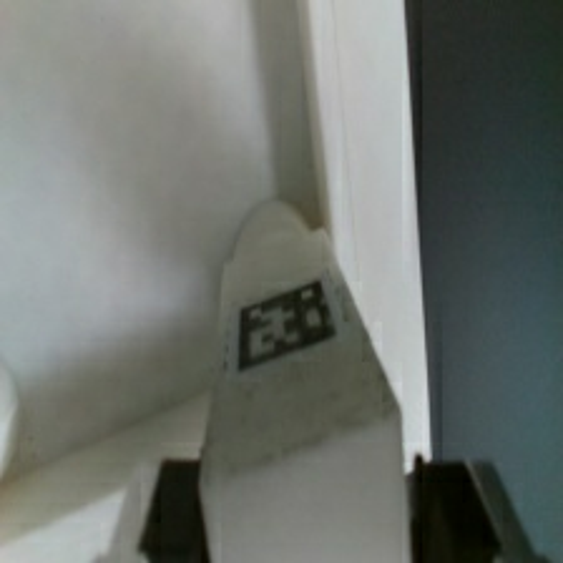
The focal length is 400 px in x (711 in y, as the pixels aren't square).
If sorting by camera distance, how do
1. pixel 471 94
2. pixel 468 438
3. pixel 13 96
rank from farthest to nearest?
pixel 468 438
pixel 471 94
pixel 13 96

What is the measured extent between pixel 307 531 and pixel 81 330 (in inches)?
4.63

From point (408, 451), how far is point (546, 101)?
96 millimetres

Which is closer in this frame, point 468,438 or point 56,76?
point 56,76

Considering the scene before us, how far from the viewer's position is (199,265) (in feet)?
0.485

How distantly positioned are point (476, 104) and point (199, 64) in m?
0.104

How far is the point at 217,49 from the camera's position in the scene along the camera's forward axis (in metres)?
0.135

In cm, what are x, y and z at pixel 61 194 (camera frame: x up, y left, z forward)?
(1.6, 7.7, 13.8)

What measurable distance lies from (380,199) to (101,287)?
0.328 feet

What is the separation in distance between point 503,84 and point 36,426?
0.193m

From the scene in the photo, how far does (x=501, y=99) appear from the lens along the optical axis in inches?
6.08

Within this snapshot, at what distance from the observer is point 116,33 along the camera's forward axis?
0.131m

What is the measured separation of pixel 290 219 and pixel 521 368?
116 millimetres

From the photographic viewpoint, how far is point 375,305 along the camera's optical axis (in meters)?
0.130

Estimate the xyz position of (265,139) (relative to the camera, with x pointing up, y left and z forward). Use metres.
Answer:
(0.028, 0.007, 0.143)

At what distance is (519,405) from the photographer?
0.591ft

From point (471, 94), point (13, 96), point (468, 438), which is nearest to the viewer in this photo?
point (13, 96)

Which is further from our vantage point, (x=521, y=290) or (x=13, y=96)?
(x=521, y=290)

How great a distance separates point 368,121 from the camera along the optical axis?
119 millimetres

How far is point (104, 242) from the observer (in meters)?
0.142

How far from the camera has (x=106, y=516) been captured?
0.133 metres

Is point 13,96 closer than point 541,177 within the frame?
Yes

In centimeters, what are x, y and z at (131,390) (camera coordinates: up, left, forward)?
(-2.5, 5.9, 15.3)
